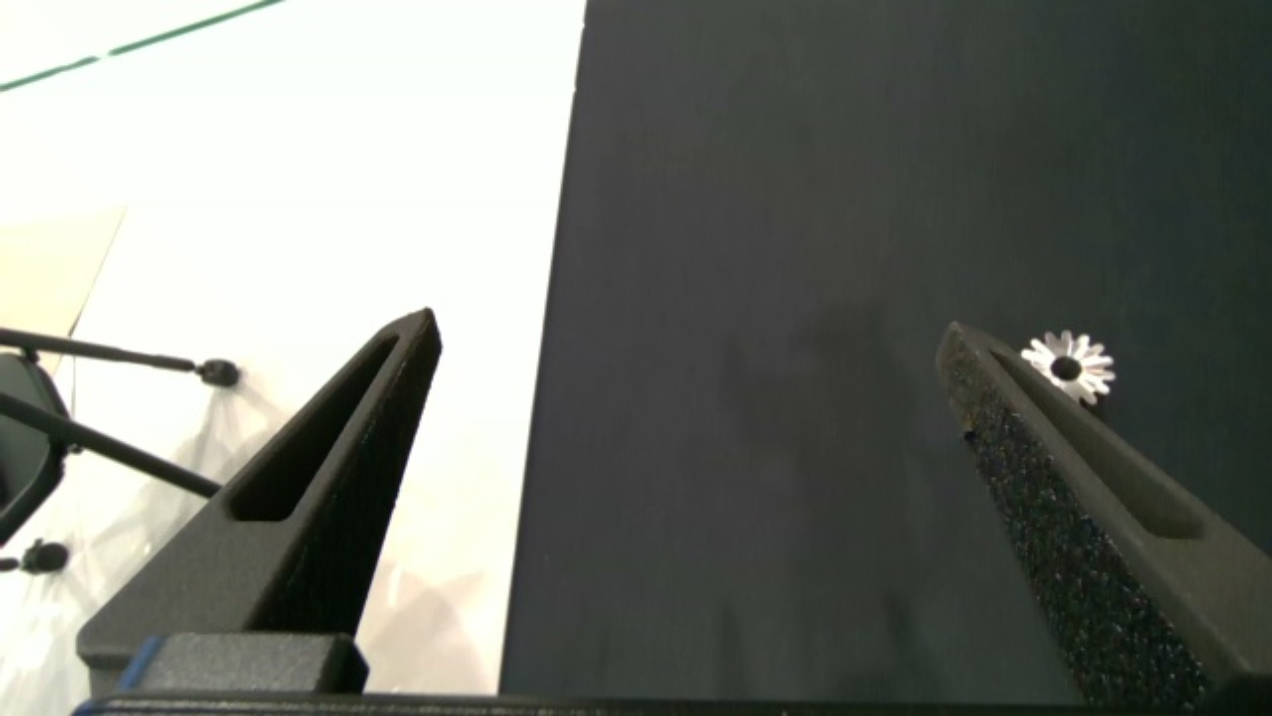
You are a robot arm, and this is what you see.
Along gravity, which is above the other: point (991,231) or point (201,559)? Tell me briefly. Of point (991,231) and point (201,559), point (201,559) is higher.
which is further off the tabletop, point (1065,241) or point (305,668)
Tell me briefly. Of point (1065,241) and point (305,668), point (305,668) is higher.
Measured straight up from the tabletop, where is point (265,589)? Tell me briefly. Point (265,589) is 39.5 centimeters above the tabletop.
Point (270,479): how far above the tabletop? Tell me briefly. Point (270,479) is 38.8 centimeters above the tabletop.
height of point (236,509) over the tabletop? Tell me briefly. Point (236,509) is 39.2 centimeters above the tabletop.
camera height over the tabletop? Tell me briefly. The lens's height over the tabletop is 45.2 centimeters.
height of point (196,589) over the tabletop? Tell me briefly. Relative to the tabletop, the height of point (196,589) is 39.8 centimeters.
